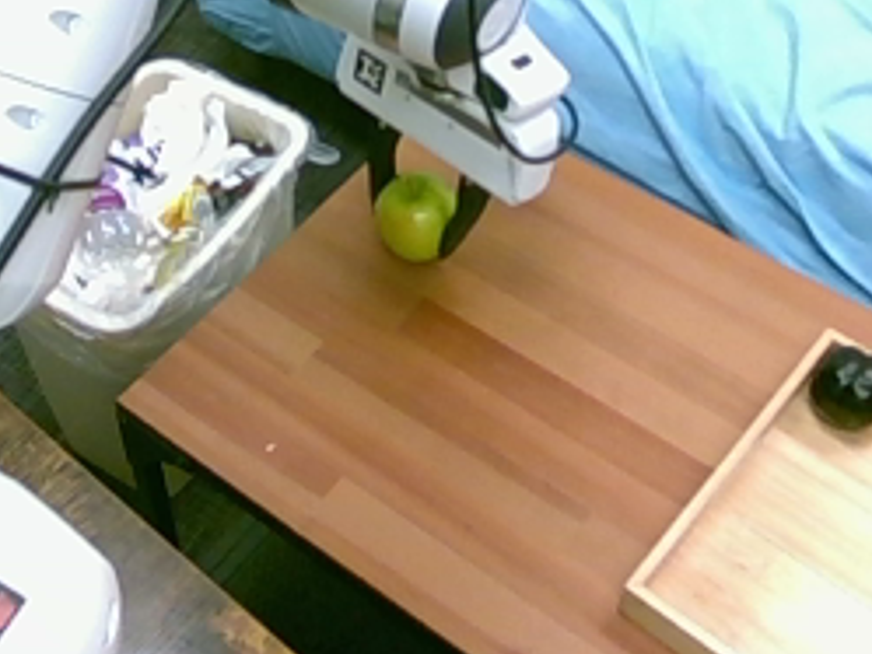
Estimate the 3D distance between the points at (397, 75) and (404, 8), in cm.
19.7
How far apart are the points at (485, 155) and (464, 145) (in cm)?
2.1
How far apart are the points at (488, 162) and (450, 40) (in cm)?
17.7
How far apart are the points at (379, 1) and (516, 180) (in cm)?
20.4
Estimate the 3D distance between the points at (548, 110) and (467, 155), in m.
0.075
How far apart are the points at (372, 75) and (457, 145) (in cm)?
9.6
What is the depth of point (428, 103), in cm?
109.4
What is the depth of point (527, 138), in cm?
102.7
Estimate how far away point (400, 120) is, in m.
1.123
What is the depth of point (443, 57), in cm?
92.9
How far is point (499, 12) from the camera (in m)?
0.933
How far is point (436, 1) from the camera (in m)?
0.907
